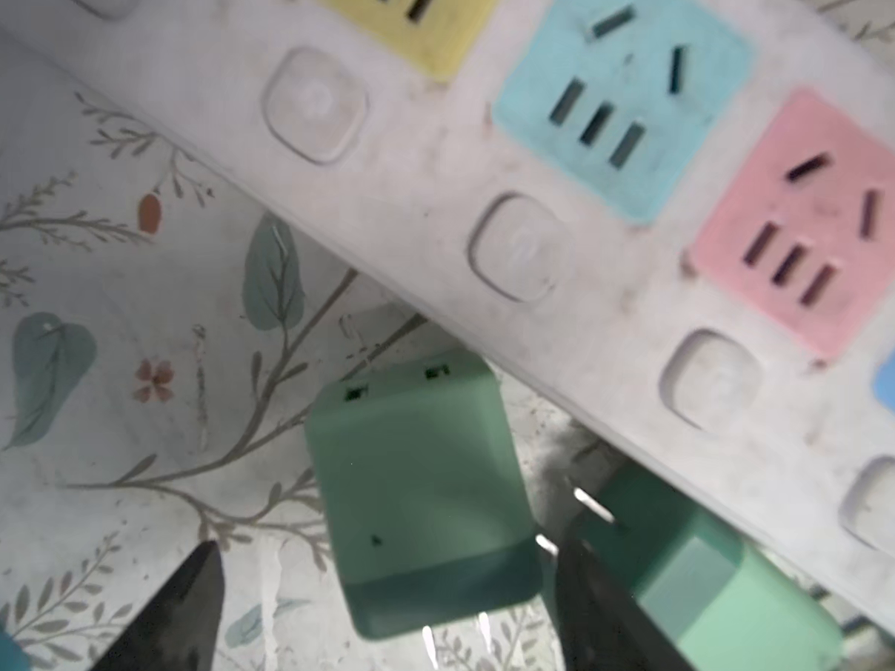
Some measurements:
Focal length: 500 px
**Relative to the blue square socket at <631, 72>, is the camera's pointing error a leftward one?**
yes

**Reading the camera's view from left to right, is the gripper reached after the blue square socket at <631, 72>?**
no

